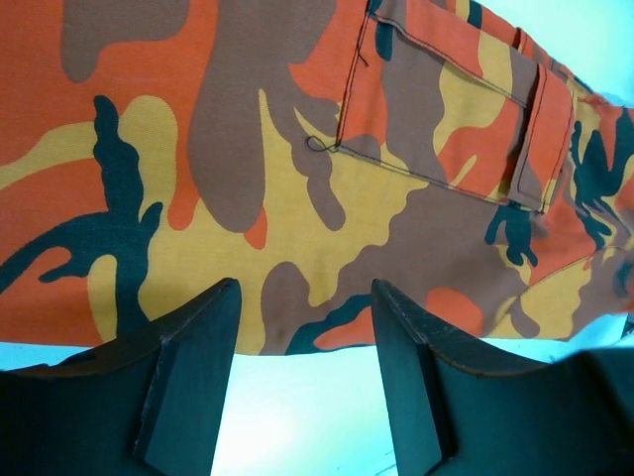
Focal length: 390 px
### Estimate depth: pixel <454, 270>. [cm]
Around 28.3 cm.

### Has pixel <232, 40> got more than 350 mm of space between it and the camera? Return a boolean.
False

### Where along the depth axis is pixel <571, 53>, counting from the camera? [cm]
Around 33.2 cm.

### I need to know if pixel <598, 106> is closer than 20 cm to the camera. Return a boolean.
False

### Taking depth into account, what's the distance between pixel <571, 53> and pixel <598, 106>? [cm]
Around 5.7 cm.

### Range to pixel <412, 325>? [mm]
Around 94 mm.

